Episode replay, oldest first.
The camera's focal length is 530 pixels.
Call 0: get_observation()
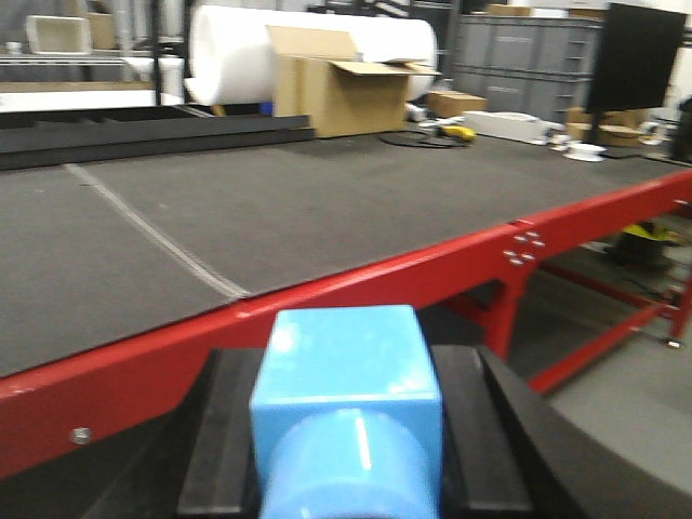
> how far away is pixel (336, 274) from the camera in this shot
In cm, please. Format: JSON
{"estimate_cm": 82.2}
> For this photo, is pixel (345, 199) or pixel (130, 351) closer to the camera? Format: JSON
{"estimate": "pixel (130, 351)"}
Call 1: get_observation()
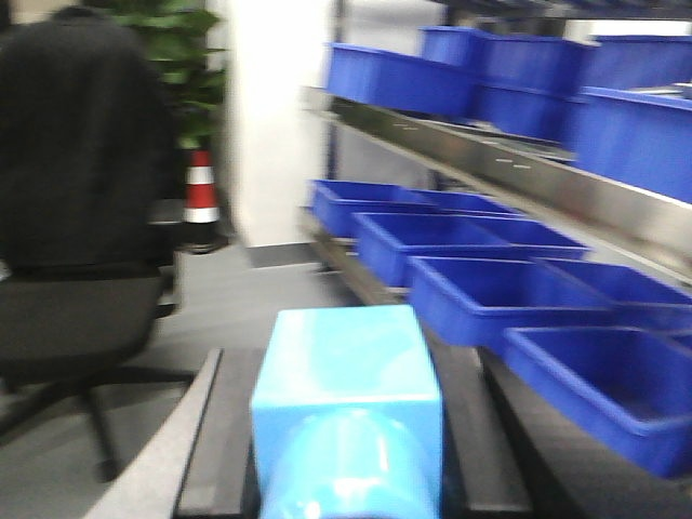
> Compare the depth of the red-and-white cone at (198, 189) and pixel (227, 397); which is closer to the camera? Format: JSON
{"estimate": "pixel (227, 397)"}
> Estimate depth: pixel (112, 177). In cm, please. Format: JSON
{"estimate_cm": 161.0}
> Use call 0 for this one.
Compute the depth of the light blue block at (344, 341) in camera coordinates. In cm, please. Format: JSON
{"estimate_cm": 10.3}
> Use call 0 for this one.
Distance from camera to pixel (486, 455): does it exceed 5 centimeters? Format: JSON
{"estimate": true}
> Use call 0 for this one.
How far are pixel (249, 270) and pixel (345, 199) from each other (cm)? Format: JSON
{"estimate_cm": 35.4}
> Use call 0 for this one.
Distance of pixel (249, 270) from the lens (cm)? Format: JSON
{"estimate_cm": 79.8}
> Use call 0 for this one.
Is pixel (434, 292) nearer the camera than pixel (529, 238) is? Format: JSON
{"estimate": true}
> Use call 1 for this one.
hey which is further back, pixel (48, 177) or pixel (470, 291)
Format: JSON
{"estimate": "pixel (48, 177)"}
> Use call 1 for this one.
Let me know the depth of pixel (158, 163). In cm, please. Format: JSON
{"estimate_cm": 164.8}
